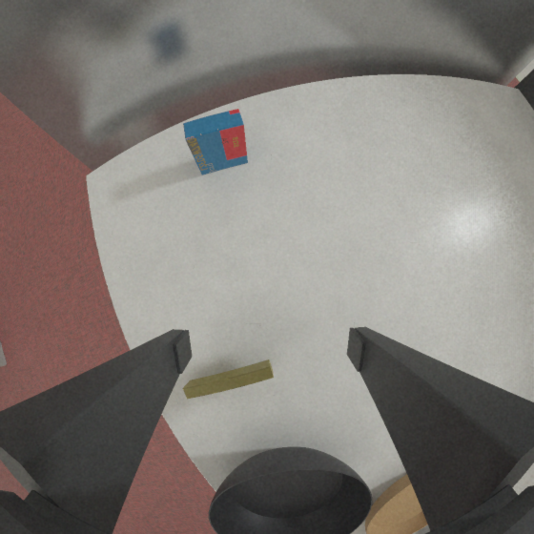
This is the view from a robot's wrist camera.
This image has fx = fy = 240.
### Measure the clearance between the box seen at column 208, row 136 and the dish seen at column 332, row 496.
22.3 centimetres

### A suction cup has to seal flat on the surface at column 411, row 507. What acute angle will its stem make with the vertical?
0 degrees

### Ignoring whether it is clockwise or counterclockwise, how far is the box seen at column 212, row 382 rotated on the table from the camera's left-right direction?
18 degrees

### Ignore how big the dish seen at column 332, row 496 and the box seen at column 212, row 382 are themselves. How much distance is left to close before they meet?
6.1 centimetres

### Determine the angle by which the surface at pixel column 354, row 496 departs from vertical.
17 degrees

